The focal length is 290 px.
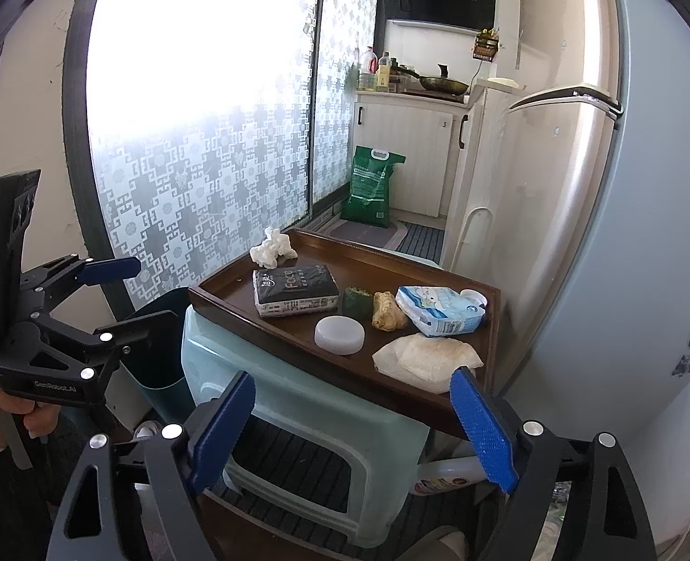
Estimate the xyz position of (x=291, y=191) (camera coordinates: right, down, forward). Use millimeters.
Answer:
(-212, -353, 1086)

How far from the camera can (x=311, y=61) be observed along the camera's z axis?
0.883m

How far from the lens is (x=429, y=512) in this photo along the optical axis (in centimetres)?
41.3

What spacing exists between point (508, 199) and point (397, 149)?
1183mm

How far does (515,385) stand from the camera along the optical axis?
11.70 inches

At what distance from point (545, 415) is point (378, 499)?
0.835ft

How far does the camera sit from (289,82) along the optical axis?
2.709 feet

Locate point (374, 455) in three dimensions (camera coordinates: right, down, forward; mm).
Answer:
(23, 141, 201)

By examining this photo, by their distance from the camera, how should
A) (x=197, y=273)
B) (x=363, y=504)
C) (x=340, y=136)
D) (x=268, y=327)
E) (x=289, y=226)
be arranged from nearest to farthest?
(x=268, y=327), (x=363, y=504), (x=197, y=273), (x=289, y=226), (x=340, y=136)

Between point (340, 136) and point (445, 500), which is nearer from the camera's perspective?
point (445, 500)

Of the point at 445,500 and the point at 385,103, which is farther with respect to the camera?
the point at 385,103

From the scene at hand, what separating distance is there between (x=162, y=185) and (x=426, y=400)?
651 mm

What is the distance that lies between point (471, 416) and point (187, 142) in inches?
28.65

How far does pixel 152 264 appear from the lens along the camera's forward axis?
21.83 inches

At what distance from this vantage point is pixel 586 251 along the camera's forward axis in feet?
0.626

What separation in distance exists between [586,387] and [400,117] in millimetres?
1447

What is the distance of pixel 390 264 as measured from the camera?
32.8 centimetres

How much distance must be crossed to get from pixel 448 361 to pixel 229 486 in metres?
0.529

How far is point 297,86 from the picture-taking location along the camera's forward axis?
0.878m

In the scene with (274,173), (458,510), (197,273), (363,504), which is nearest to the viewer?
(363,504)

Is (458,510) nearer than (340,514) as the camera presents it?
No

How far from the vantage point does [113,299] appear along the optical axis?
445mm

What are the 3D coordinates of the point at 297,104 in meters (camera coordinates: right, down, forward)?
(-0.179, -0.662, 0.927)
